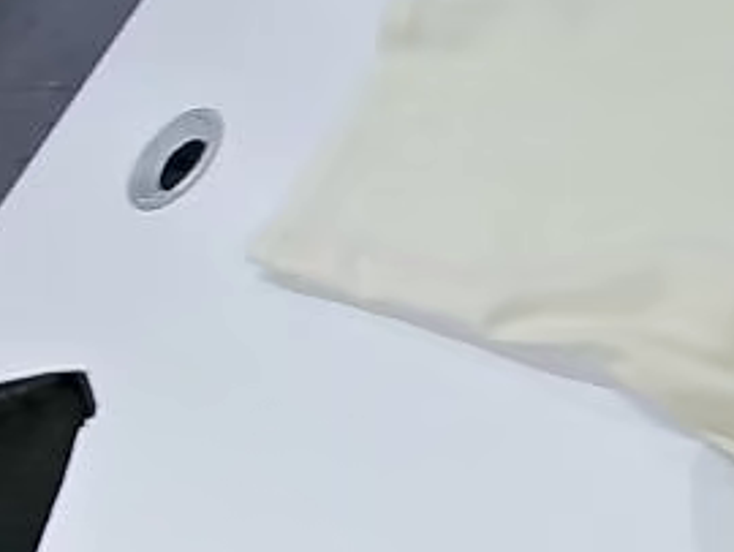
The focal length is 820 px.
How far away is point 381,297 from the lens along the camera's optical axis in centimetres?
31.5

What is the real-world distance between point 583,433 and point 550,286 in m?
0.057

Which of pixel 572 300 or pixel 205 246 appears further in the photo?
pixel 205 246

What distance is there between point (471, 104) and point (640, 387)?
171mm

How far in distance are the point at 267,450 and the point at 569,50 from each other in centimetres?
19.3

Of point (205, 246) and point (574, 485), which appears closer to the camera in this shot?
point (574, 485)

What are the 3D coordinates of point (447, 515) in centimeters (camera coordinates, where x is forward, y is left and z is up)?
(23.6, -2.3, -7.0)

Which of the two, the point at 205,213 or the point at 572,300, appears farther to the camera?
the point at 205,213

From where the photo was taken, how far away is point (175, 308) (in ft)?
1.342

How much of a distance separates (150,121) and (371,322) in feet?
0.874

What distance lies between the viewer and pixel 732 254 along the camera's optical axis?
0.220 metres

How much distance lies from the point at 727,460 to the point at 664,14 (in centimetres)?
18.5

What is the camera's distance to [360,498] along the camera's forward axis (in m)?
0.263

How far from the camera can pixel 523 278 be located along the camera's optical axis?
271 mm

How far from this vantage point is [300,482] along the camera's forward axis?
28.7 cm

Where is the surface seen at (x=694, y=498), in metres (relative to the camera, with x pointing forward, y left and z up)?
(0.187, -0.079, -0.054)

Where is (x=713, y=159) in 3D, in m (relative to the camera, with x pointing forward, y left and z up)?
(0.246, -0.107, 0.037)

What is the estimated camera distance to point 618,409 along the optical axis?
0.217 meters

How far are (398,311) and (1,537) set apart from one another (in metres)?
0.219

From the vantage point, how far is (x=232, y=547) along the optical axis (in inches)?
11.44

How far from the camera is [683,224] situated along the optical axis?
0.784 feet
